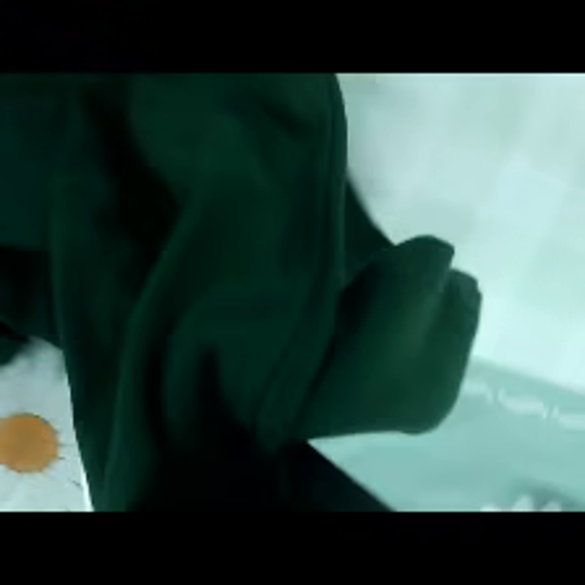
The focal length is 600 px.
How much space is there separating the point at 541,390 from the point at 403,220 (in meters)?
0.135

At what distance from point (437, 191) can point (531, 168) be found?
5.3 cm

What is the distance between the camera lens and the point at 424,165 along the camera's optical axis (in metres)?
0.333

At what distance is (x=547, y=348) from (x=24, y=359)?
30.9cm

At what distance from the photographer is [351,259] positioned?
33.4 cm

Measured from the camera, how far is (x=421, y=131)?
0.329 m

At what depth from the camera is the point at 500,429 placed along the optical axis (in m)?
0.367

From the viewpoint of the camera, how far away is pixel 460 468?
371 mm

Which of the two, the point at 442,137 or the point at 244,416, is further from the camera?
the point at 442,137

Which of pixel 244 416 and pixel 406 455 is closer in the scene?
pixel 244 416

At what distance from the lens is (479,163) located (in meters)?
0.333

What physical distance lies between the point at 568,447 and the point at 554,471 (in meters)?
0.017

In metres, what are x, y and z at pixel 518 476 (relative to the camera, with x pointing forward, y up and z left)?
(0.374, -0.095, -0.165)

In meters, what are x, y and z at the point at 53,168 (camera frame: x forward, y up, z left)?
(0.306, 0.080, 0.102)

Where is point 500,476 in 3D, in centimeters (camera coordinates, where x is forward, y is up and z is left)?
(37.4, -9.5, -15.3)

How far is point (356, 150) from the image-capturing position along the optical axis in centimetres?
33.1

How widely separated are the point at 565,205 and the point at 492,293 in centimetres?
6.3

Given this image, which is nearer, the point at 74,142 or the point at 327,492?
the point at 327,492

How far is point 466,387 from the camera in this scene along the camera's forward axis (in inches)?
14.21

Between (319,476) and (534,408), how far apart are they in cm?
26.5

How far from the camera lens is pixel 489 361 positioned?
35.7cm
